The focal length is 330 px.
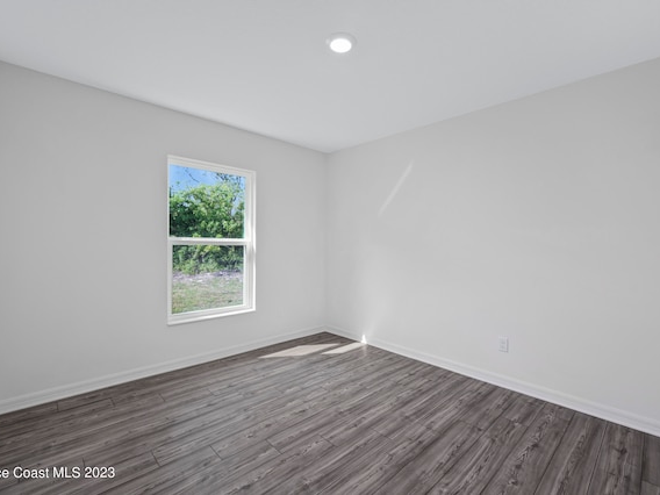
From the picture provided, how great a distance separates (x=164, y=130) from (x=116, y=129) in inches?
15.3

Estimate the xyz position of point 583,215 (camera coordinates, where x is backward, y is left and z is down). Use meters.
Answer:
(-2.45, -1.91, -0.24)

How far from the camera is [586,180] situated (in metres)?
2.44

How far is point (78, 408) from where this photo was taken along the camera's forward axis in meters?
2.53

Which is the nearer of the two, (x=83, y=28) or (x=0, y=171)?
(x=83, y=28)

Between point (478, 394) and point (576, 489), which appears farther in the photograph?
point (478, 394)

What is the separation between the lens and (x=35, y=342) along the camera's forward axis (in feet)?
8.43

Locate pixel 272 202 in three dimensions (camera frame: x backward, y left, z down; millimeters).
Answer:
(-4064, 689, -540)

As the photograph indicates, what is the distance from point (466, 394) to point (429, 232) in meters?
1.55

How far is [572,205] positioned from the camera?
8.22 feet

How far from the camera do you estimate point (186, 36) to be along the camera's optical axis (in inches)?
81.9

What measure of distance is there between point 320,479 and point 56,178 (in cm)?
284

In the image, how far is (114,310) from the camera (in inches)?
115

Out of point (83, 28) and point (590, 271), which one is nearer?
point (83, 28)

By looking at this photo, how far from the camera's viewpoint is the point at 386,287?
3.89m

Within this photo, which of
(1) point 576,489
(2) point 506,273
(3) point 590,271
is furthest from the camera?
(2) point 506,273

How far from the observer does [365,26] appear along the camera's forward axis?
6.35 feet

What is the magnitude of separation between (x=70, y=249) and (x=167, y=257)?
0.74 meters

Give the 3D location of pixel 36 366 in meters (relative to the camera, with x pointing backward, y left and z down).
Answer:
(-2.57, 2.19, 0.89)

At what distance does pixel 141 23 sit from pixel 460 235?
291cm

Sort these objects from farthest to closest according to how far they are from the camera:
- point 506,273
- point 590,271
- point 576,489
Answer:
point 506,273 > point 590,271 > point 576,489

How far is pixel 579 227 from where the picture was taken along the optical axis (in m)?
2.47

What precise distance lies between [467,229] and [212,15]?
259 centimetres
